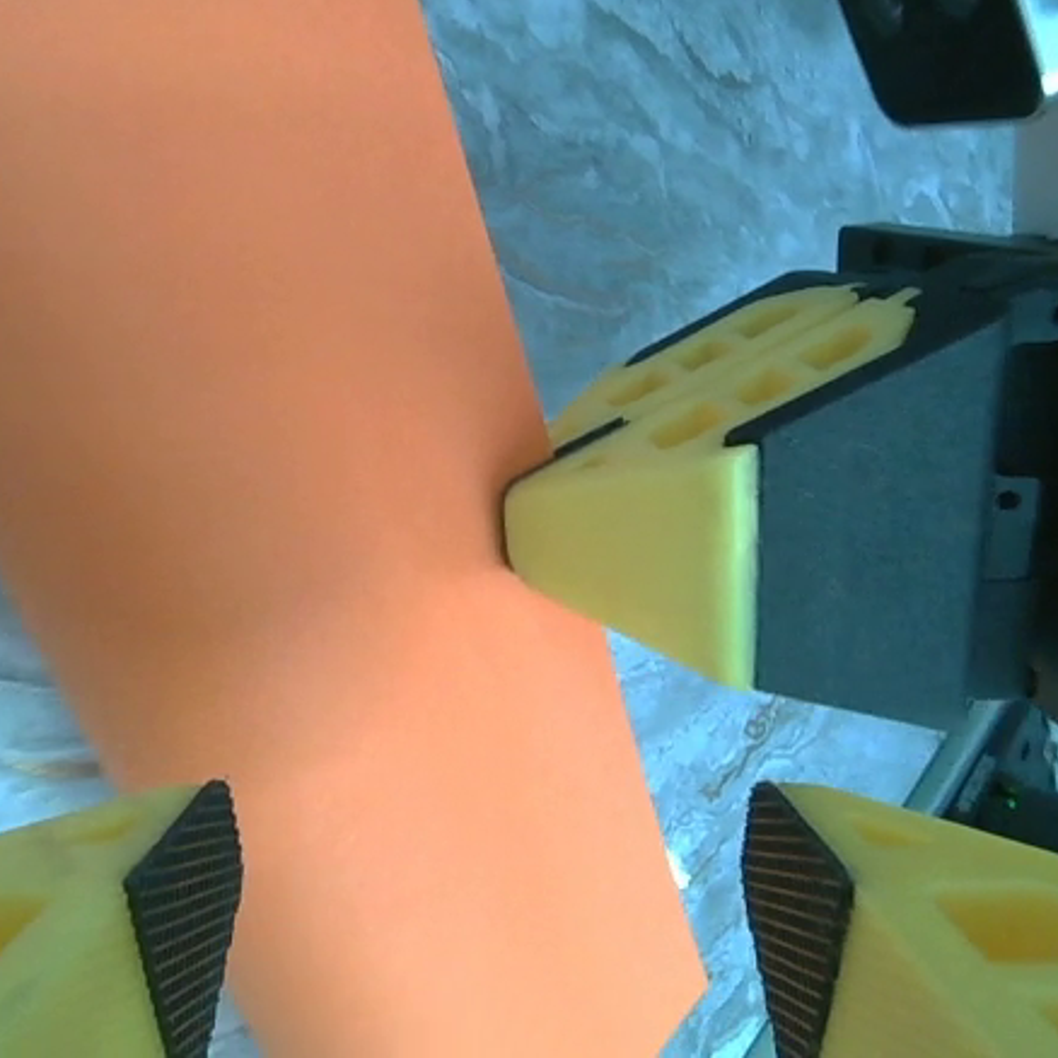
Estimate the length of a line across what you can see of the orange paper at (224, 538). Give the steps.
True size ≈ 7.6 cm
Endpoints: (17, 601), (544, 442)
Size in the image = √((544 - 17)² + (601 - 442)²) = 550 px
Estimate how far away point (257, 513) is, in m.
0.121
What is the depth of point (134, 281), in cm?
10.9
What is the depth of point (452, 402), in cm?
13.4
